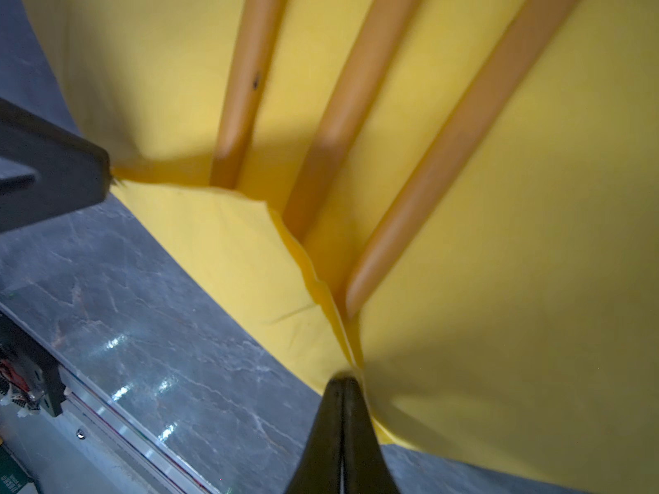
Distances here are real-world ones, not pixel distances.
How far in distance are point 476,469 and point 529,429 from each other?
0.079 feet

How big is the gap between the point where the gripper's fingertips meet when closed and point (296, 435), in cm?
4.3

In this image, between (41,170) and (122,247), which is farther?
(122,247)

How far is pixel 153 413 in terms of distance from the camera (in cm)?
18.5

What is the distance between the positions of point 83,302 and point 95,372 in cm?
6.4

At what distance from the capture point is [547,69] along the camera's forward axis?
0.048 m

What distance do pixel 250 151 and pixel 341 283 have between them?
45mm

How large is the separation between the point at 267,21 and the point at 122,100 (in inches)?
2.51

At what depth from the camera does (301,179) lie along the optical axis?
76 millimetres

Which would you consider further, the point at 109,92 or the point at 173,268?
the point at 173,268

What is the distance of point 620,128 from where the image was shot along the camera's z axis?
0.151 ft

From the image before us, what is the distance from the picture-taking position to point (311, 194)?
77mm

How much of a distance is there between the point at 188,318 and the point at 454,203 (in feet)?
0.399

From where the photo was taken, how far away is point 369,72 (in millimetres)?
59

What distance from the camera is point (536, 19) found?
0.046 metres

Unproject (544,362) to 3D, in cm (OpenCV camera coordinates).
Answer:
(5.2, 2.6, 6.6)

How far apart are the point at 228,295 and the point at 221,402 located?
7.5cm

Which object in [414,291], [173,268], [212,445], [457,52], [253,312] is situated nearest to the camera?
[457,52]

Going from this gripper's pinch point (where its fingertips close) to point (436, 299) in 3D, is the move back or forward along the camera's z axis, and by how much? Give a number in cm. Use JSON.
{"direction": "back", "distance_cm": 2.5}

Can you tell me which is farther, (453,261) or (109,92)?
(109,92)

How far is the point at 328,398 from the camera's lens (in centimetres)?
8.3

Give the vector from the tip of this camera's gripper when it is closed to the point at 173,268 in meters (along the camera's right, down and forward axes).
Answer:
(-0.070, -0.039, 0.026)

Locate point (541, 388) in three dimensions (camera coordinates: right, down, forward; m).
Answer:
(0.053, 0.033, 0.068)

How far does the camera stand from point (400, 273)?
0.237ft

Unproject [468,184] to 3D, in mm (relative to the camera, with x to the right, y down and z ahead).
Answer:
(31, -13, 60)

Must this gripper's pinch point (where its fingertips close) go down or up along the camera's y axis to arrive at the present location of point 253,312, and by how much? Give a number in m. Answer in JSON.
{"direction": "up", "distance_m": 0.027}

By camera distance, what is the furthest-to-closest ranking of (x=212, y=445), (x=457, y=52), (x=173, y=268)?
(x=212, y=445) → (x=173, y=268) → (x=457, y=52)
